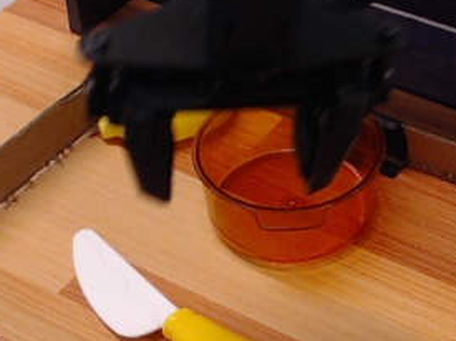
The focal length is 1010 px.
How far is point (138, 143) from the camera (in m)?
0.323
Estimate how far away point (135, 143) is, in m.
0.323
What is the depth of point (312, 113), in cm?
35.2
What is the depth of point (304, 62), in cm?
31.2
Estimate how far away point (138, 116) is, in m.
0.313
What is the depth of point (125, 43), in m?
0.305
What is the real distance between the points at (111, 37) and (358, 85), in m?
0.080
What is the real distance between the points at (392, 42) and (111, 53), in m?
0.088
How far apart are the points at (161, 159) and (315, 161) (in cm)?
5.3
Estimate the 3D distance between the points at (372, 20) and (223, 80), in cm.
5.2
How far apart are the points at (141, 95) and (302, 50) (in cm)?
5.2
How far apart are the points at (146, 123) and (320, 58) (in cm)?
5.8
